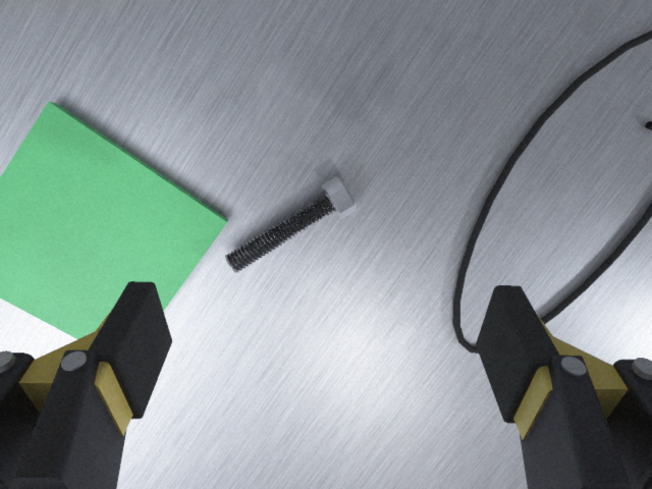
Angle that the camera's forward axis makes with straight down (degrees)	16
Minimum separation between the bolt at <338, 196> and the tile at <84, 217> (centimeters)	0.8
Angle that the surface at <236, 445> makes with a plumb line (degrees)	90
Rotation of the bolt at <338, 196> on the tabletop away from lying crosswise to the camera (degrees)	31
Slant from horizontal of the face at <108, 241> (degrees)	0
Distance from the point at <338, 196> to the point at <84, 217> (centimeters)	10.7
